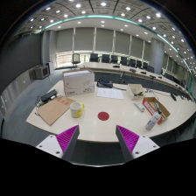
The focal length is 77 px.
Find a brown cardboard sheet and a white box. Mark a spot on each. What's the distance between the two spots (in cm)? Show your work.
Brown cardboard sheet: pixel (54, 109), depth ≈ 58.4 cm
White box: pixel (78, 83), depth ≈ 72.3 cm
Offset across the image ≈ 30.6 cm
Depth offset = 72.3 - 58.4 = 13.9 cm
Distance = √(offset across the image² + depth offset²) = √(30.6² + 13.9²) = 33.6 cm
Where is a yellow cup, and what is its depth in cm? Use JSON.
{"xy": [78, 109], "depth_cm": 51.5}
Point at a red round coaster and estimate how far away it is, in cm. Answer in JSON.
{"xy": [103, 115], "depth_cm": 59.1}
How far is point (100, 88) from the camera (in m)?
0.951
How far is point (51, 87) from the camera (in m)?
2.421
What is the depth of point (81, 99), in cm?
74.6
